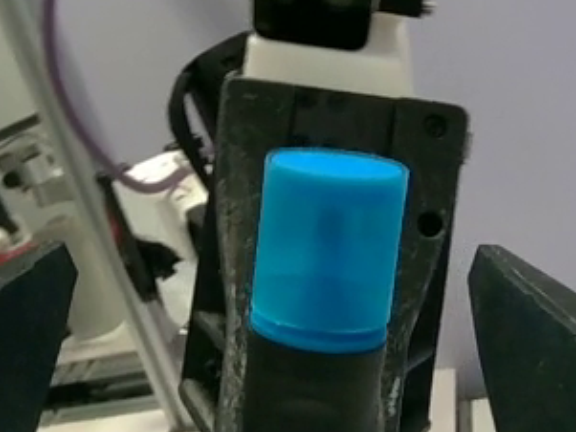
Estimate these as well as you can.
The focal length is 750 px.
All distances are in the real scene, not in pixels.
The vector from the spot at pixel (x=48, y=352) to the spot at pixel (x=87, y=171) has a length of 66.9 cm.
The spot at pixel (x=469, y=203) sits 71.7 cm from the camera.
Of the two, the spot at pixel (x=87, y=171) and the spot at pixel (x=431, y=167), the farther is the spot at pixel (x=87, y=171).
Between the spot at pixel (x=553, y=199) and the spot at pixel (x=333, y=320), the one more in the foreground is the spot at pixel (x=333, y=320).
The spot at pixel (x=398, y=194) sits 13.5 cm from the camera.
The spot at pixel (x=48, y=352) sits 14.0 cm from the camera.
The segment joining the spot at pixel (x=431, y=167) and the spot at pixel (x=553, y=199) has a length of 51.7 cm.
